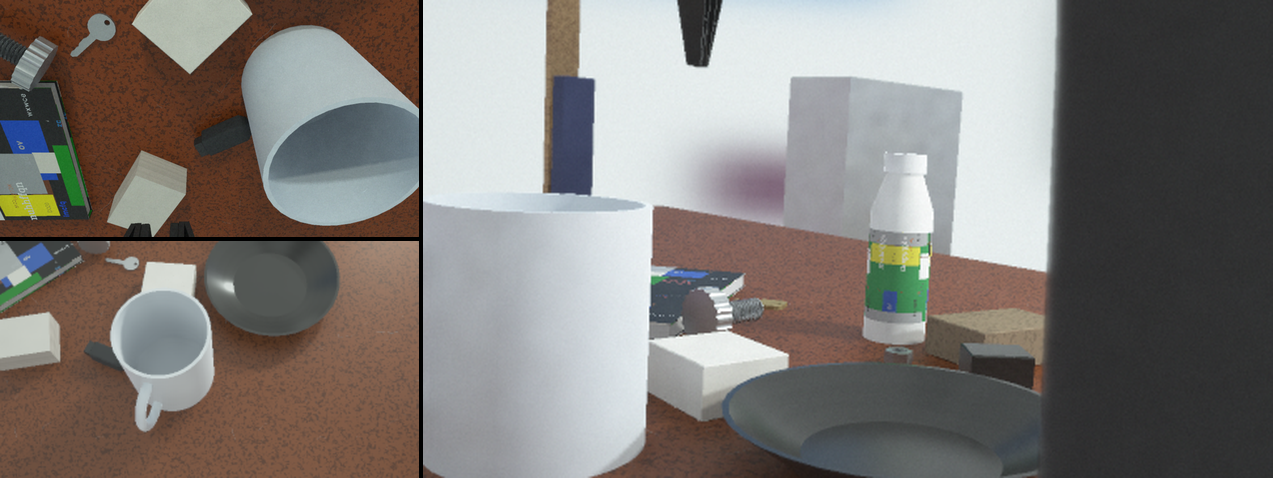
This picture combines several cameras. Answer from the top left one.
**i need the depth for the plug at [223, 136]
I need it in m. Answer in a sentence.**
Measured from the camera, the plug at [223, 136] is 0.267 m away.

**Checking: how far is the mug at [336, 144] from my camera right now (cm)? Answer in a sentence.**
From the lens, the mug at [336, 144] is about 24.8 cm away.

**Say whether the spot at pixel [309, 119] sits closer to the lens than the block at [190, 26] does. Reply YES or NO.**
YES.

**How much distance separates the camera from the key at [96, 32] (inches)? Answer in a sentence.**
Relative to the camera, the key at [96, 32] sits at a depth of 9.1 in.

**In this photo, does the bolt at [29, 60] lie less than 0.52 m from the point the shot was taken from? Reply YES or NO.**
YES.

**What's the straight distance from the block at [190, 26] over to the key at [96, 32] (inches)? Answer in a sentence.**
The distance from the block at [190, 26] to the key at [96, 32] is 2.9 in.

